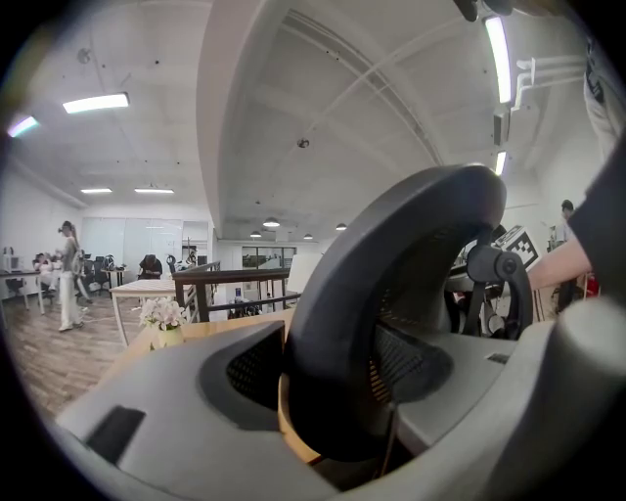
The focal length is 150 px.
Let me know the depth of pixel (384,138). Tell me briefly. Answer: The range from the camera to pixel (384,138) is 2.47 metres.
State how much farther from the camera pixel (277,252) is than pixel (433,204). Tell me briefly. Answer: From the viewpoint, pixel (277,252) is farther than pixel (433,204) by approximately 5.54 metres.
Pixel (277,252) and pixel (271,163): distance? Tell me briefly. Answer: Pixel (277,252) and pixel (271,163) sit about 3.35 metres from each other.
